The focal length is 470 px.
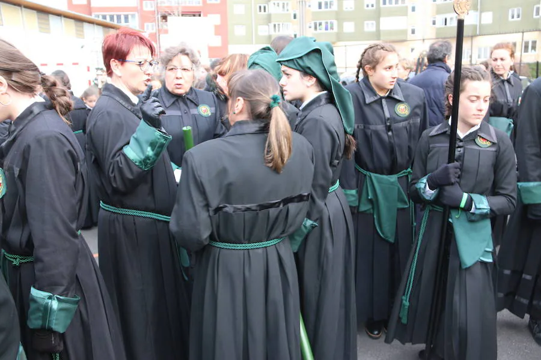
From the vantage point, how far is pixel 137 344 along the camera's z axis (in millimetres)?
2982

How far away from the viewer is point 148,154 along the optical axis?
263cm

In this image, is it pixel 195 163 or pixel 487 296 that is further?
pixel 487 296

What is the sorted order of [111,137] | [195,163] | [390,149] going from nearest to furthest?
[195,163] → [111,137] → [390,149]

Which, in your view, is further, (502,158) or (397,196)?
(397,196)

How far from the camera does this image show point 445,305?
3.12 meters

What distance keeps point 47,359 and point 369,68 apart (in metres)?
3.11

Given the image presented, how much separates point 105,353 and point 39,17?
23879 mm

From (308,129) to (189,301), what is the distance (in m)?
1.43

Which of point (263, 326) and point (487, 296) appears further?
point (487, 296)

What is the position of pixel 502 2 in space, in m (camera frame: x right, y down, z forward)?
(18.35, -14.11, 37.38)

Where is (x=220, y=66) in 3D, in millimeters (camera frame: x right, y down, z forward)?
(-480, -1083, 4512)

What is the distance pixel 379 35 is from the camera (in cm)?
4506

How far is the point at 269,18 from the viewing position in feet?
162

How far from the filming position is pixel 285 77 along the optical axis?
3143 mm

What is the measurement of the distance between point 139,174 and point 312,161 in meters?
0.98

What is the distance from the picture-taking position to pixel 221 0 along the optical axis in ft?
164

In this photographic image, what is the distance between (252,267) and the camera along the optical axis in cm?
237

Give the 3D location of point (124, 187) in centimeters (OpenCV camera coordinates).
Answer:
(-85, 4, 273)

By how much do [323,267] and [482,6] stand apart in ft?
141

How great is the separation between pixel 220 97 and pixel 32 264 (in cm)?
284

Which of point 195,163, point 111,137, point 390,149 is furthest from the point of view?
point 390,149

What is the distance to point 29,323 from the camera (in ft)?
6.90
